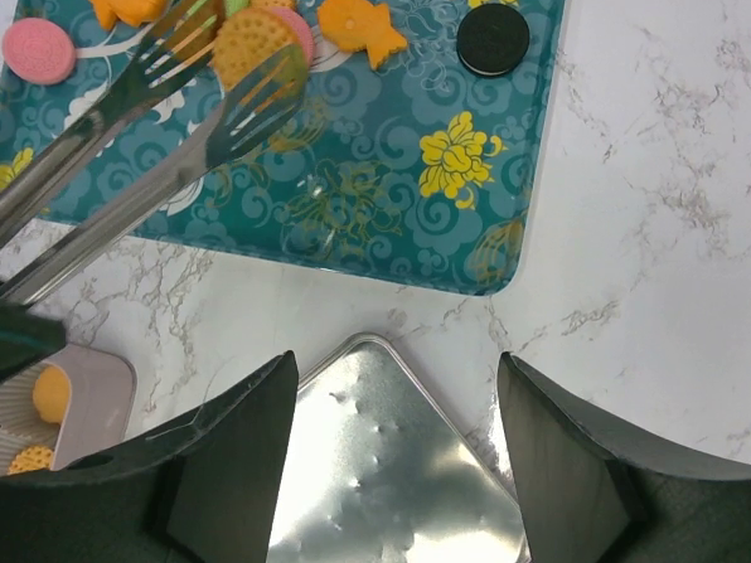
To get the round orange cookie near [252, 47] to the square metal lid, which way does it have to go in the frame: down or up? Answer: down
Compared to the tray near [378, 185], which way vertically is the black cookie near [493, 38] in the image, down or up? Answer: up
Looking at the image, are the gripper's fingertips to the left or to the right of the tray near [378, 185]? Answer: right
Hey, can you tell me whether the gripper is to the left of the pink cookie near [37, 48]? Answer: No
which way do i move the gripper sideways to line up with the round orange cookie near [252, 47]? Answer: left
